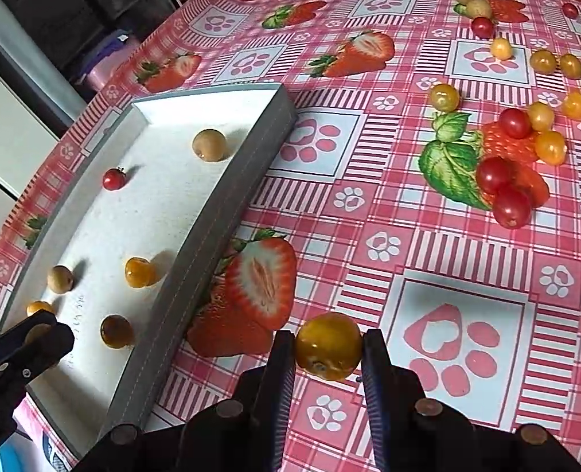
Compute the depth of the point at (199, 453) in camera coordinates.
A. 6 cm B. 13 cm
A. 6 cm
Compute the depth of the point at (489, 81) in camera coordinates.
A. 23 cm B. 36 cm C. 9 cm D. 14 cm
A. 23 cm
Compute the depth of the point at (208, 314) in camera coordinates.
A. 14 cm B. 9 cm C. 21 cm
C. 21 cm
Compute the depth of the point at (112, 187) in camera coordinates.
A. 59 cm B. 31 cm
B. 31 cm
